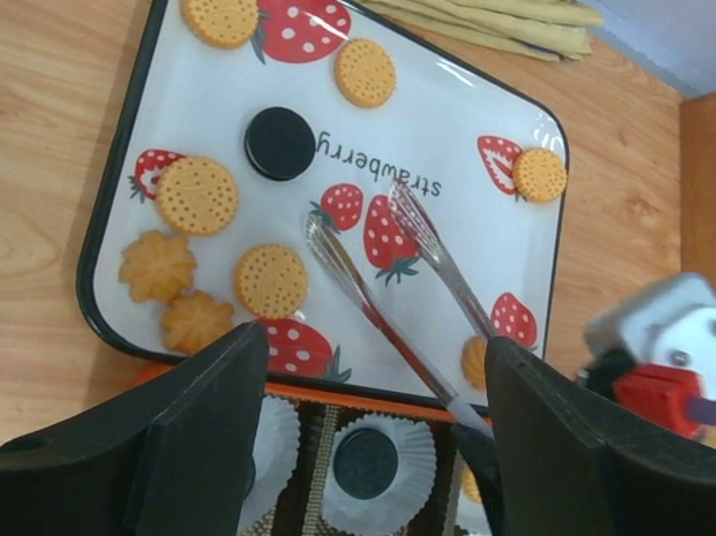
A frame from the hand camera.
Prompt: How far back from the lens is the spot at (579, 532)? [cm] Roughly is fine. Answer in JSON.
Response: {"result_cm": 8}

Prompt: How far back from the lens is the spot at (57, 202)? [cm] Roughly is fine. Answer in JSON.
Response: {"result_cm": 32}

Prompt: How far back from the lens is the spot at (707, 384)? [cm] Roughly is fine. Answer in JSON.
Response: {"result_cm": 18}

